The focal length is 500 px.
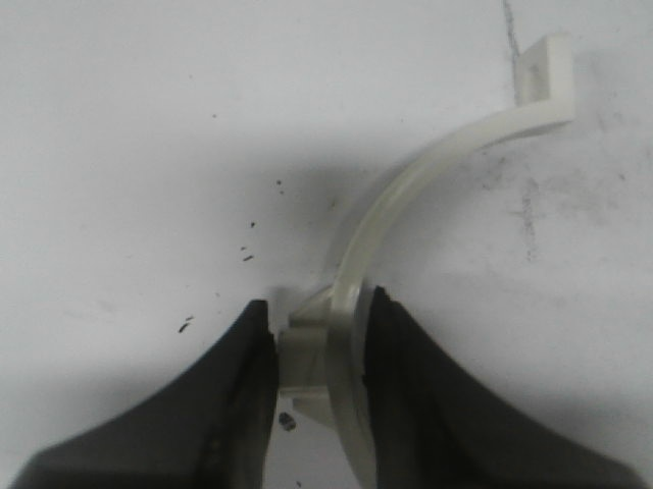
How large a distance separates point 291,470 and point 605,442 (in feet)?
0.277

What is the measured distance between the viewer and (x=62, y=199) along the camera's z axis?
0.138 meters

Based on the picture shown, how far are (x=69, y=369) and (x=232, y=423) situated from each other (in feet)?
0.274

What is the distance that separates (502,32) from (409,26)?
0.082ft

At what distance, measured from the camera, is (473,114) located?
0.137 m

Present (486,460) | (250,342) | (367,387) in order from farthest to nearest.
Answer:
(367,387) → (250,342) → (486,460)

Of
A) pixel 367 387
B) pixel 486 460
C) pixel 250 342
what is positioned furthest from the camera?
pixel 367 387

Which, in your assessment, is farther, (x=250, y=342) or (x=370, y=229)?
(x=370, y=229)

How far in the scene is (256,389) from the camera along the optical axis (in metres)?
0.098

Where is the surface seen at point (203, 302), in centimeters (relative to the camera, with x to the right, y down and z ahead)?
(-3.4, 2.2, 13.7)

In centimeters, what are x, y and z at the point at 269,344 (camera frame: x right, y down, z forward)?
(-1.3, 2.8, 11.5)

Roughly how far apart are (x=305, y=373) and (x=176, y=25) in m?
0.100

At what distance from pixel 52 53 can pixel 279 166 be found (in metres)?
0.070

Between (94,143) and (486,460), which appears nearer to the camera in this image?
(486,460)

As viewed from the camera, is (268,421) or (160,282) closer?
(268,421)

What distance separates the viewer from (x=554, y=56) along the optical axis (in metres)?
0.130

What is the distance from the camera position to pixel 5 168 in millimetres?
138

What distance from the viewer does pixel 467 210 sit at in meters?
0.136

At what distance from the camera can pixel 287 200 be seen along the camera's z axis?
0.450ft

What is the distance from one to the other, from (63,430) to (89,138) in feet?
0.262

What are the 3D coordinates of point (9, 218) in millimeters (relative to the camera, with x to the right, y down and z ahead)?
(-87, -1, 138)

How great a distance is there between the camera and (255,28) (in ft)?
0.453

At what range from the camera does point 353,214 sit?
0.137m
